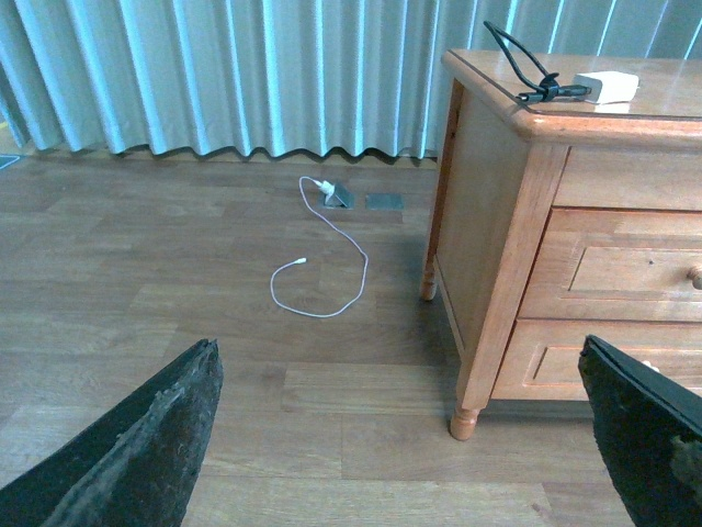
Determine how far the end effector tips are from the small white charger block. -> around 0.436 meters
